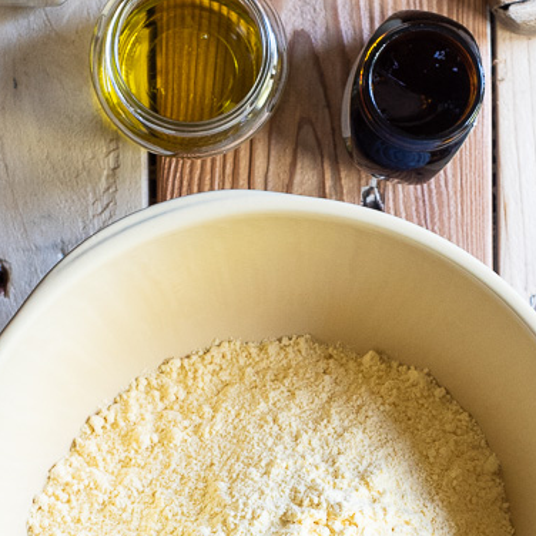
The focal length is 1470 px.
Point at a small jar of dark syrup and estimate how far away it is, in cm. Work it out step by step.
Position in the image: (411, 99)
Edges: (369, 205), (442, 17)
Span in pixels = √((442 - 369)² + (205 - 17)²) = 202 px
Real span ≈ 7.8 cm
Distance = focal length · real span / span in pixels = 1470 · 7.8 / 202 = 56.8 cm
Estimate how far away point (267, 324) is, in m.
0.570
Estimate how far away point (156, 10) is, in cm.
58.1
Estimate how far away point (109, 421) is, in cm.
55.9
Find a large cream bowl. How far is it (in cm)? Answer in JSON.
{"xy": [270, 300], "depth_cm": 55.6}
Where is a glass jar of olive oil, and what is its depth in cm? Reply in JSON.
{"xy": [188, 59], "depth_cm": 58.6}
